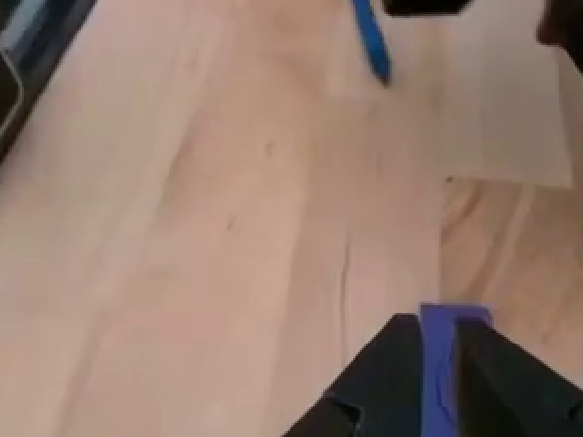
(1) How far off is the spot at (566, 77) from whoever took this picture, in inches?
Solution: 9.8 inches
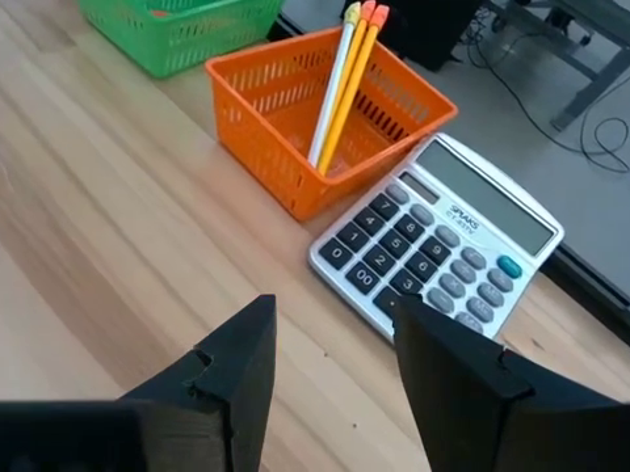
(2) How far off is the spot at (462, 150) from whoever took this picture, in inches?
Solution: 12.1 inches
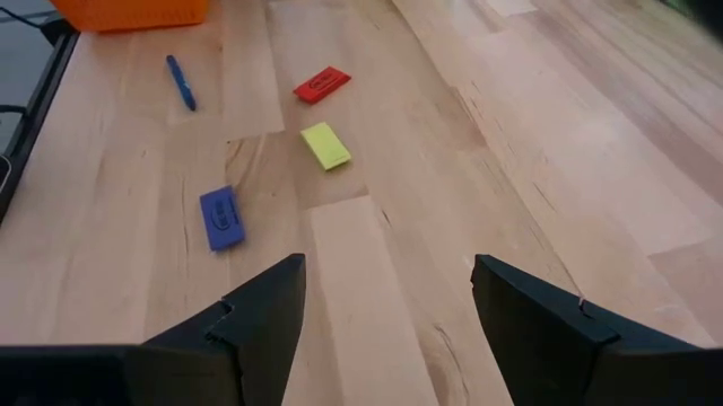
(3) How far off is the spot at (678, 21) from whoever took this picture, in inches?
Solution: 13.6 inches
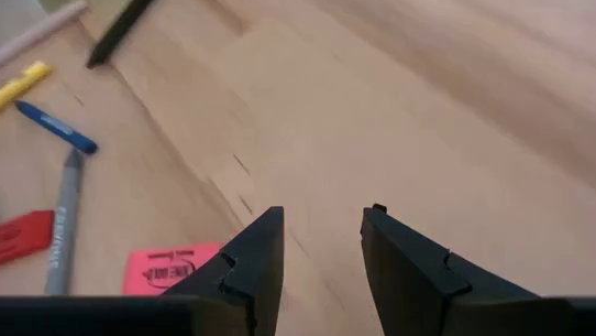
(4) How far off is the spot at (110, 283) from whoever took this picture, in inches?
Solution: 6.4 inches
